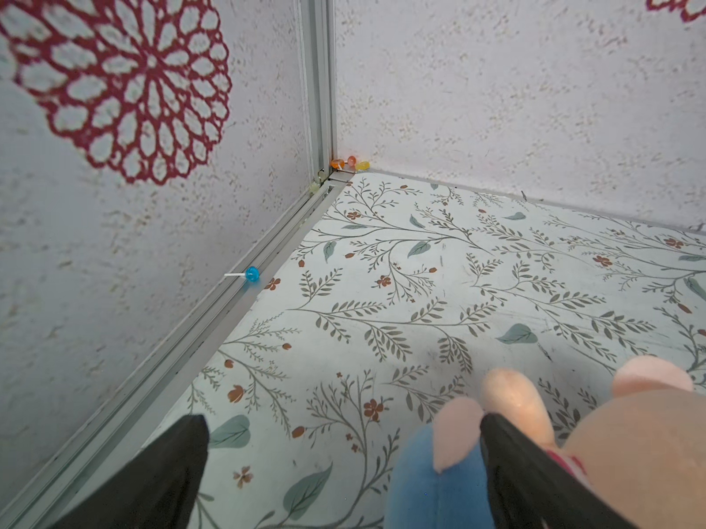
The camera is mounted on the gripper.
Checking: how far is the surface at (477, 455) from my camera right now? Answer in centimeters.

Depth: 11 cm.

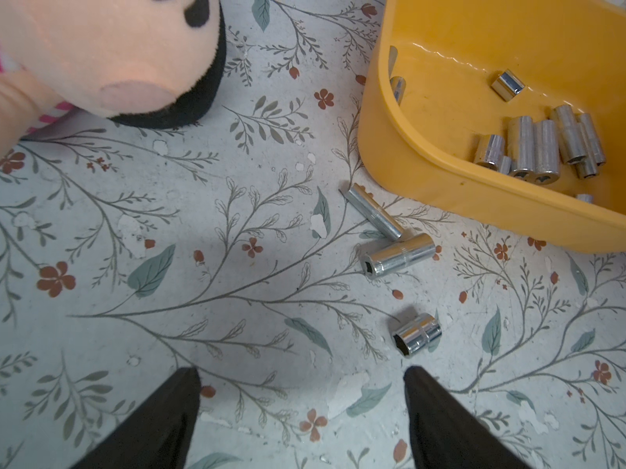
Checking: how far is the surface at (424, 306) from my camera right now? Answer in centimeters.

Depth: 18 cm.

